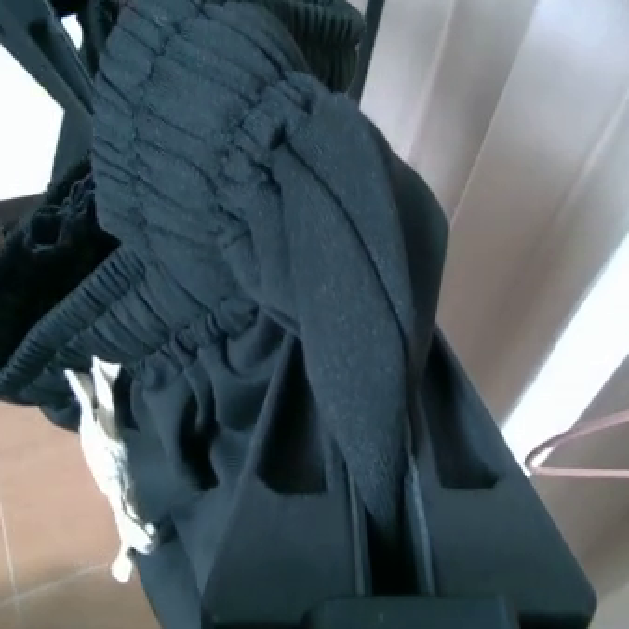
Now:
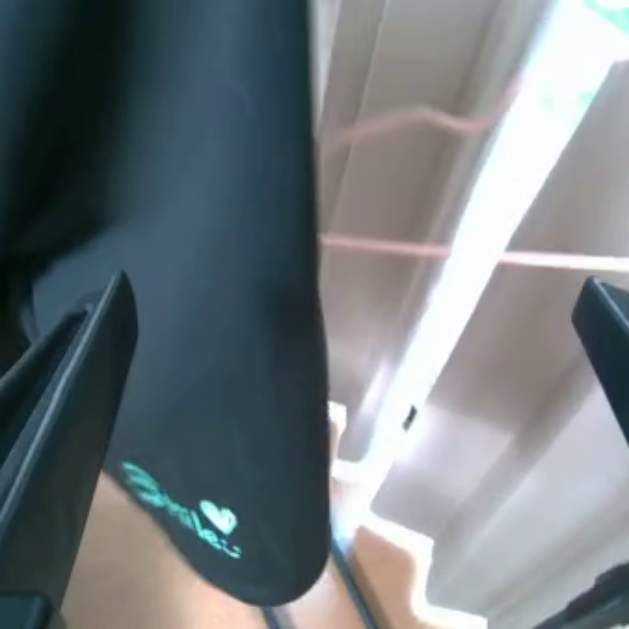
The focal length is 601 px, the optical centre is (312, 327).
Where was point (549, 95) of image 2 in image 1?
out of view
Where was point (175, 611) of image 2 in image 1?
out of view
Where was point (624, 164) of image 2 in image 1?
out of view
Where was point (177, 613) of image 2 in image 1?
out of view
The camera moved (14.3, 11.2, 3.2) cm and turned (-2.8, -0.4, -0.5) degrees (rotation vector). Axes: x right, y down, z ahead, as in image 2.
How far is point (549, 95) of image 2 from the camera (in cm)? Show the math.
In image 1: out of view, so can't triangulate
Depth by eye: about 62.5 cm
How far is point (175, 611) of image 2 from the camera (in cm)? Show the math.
In image 1: out of view, so can't triangulate
Depth by eye: about 101.0 cm
